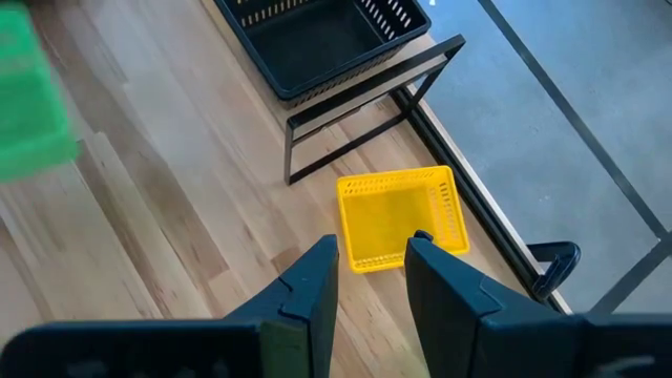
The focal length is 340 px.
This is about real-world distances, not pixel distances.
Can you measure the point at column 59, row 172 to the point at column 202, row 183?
162 mm
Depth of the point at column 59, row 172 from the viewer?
398 mm
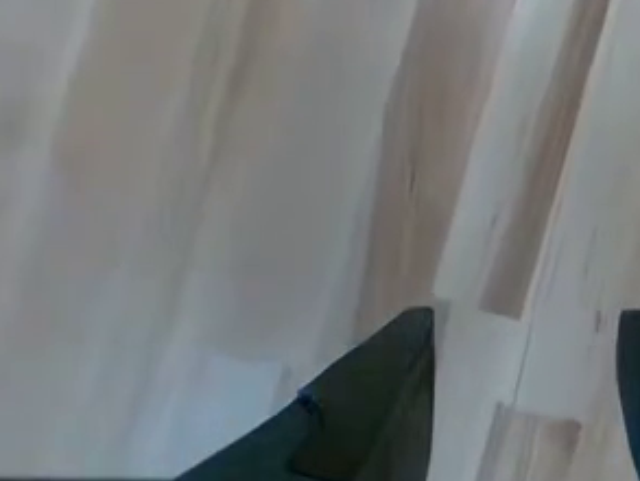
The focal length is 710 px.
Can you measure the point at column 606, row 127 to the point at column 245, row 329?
195 mm
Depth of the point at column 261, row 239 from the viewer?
337 mm
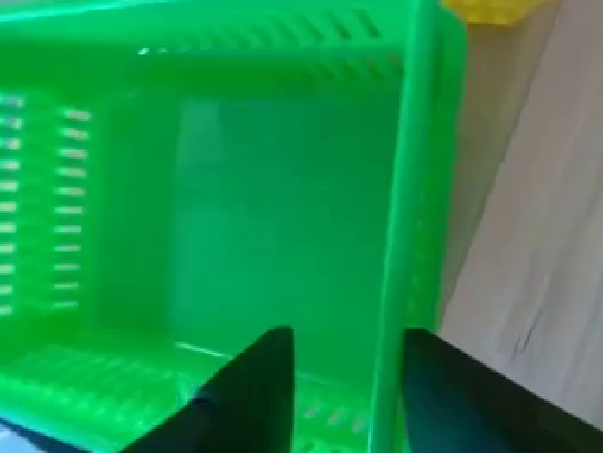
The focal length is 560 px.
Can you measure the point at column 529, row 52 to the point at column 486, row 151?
59 mm
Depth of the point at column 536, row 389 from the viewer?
307 mm
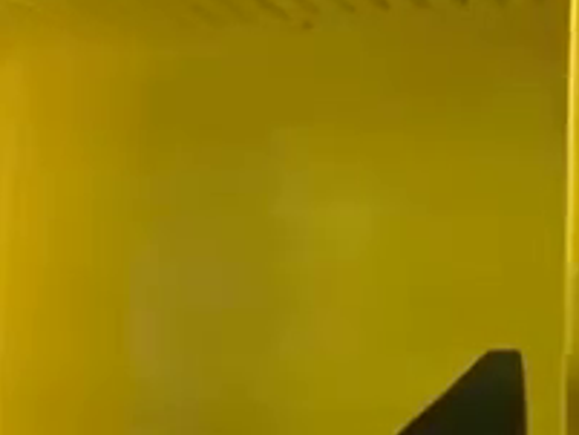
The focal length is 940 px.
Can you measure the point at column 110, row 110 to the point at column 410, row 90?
72 mm
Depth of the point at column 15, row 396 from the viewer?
224 mm
